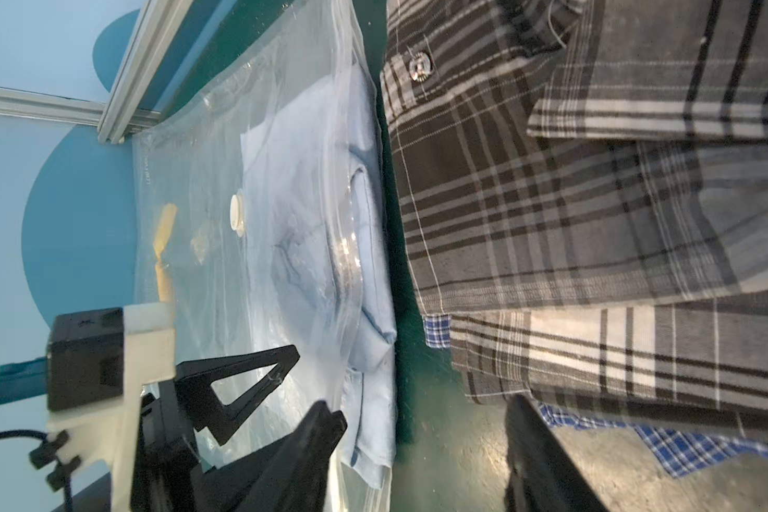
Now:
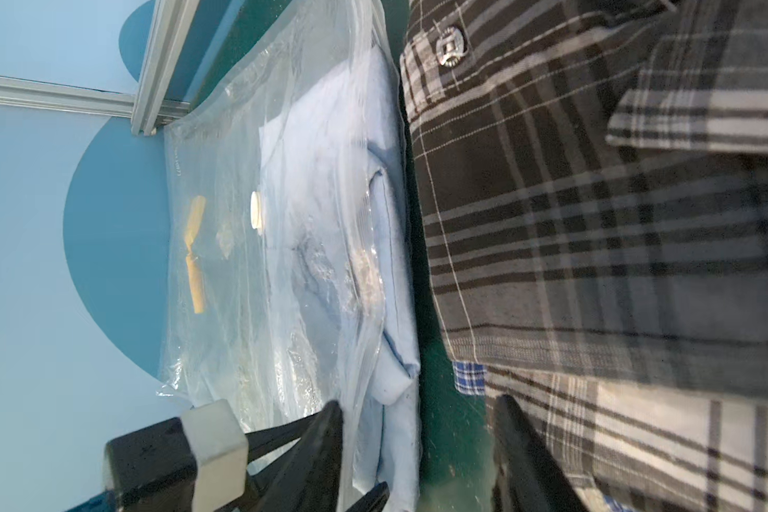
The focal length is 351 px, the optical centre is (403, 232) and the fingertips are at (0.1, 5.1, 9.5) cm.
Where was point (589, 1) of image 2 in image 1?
[514, 39]
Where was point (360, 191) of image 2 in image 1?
[342, 187]
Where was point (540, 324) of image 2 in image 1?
[489, 274]
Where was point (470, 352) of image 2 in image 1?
[437, 305]
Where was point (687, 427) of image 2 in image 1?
[587, 332]
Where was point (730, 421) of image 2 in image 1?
[612, 322]
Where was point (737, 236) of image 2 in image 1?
[606, 193]
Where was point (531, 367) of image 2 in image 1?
[483, 309]
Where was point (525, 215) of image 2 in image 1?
[477, 193]
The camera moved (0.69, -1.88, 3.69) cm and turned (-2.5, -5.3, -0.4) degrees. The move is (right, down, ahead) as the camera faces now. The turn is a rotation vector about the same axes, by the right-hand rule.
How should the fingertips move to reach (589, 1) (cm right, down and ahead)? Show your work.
Same point in image 1: (514, 39)
Lens distortion: small
Without the rotation = (514, 39) rotated by (2.5, 5.3, 0.4) degrees = (556, 12)
Parallax in x = 556 - 589 = -33 px
Pixels from centre = 556 - 403 = 153 px
Depth = (focal length * move right - pixels from centre * move ahead) / parallax = (351 * 0.69 - 153 * 3.69) / (-33) = (242.19 - 564.57) / (-33) = -322.38 / (-33) = 9.8 cm
Right of the camera ≈ 5.2 cm
Down from the camera ≈ -6.0 cm
Offset = (right, down, depth) - fingertips = (5.2, -6.0, 9.8) - (0.1, 5.1, 9.5) = (5.1, -11.1, 0.3) cm
Between the fingers? no
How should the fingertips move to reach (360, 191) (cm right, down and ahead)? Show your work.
Same point in image 1: (342, 187)
Lens distortion: small
Without the rotation = (342, 187) rotated by (2.5, 5.3, 0.4) degrees = (375, 172)
Parallax in y = 172 - 191 = -19 px
Pixels from centre = 172 - 232 = -60 px
Depth = (focal length * move down - pixels from centre * move ahead) / parallax = (351 * (-1.88) - (-60) * 3.69) / (-19) = (-659.88 - (-221.4)) / (-19) = -438.48 / (-19) = 23.1 cm
Right of the camera ≈ -2.9 cm
Down from the camera ≈ -2.5 cm
Offset = (right, down, depth) - fingertips = (-2.9, -2.5, 23.1) - (0.1, 5.1, 9.5) = (-3.0, -7.6, 13.6) cm
Between the fingers? no
